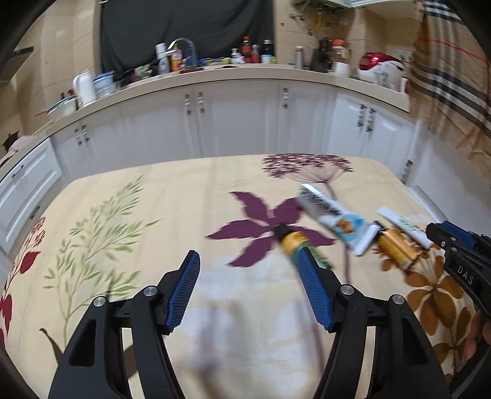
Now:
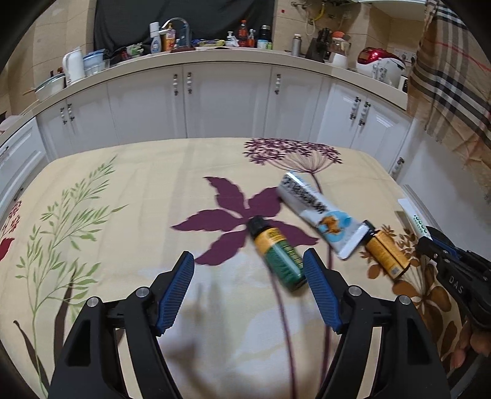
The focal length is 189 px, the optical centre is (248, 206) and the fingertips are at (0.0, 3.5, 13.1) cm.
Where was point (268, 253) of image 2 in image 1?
[295, 253]
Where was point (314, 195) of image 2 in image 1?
[329, 202]
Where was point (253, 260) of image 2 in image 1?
[281, 260]
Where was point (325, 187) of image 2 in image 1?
[339, 193]
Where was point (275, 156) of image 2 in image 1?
[292, 170]
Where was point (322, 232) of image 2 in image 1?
[338, 233]
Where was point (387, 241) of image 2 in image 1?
[397, 237]
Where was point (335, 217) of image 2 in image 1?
[349, 219]
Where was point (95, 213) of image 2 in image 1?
[129, 227]
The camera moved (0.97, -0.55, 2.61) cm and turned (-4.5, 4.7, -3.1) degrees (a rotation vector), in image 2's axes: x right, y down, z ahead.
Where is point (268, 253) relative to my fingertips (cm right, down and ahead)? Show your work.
Match in image 1: (295, 253)
Lens distortion: small
Without the rotation = (295, 253) rotated by (4.5, -4.7, 3.1) degrees = (276, 239)
Disparity in y = 239 - 253 = -14 px
Pixels from centre = 239 - 206 = 33 px
Depth = (focal length * move down - pixels from centre * move ahead) / disparity = (189 * (-0.55) - 33 * 2.61) / (-14) = (-103.95 - 86.13) / (-14) = -190.08 / (-14) = 13.6 cm
Right of the camera ~ 1.5 cm
Down from the camera ~ 3.6 cm
From the fingertips = (right, down, depth) - fingertips = (1.5, 3.6, 13.6) - (0.0, 3.5, 13.1) = (1.5, 0.1, 0.5) cm
Between the fingers? yes
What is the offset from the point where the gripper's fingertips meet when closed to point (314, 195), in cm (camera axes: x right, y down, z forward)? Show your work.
Match in image 1: (329, 202)
Lens distortion: small
Without the rotation = (329, 202) rotated by (4.5, -4.7, 3.1) degrees = (312, 191)
Disparity in y = 191 - 195 = -4 px, too small to triangulate
Depth ~ 17.3 cm
Right of the camera ~ 6.4 cm
Down from the camera ~ -1.0 cm
From the fingertips = (right, down, depth) - fingertips = (6.4, -1.0, 17.3) - (0.0, 3.5, 13.1) = (6.4, -4.5, 4.2) cm
Between the fingers? no
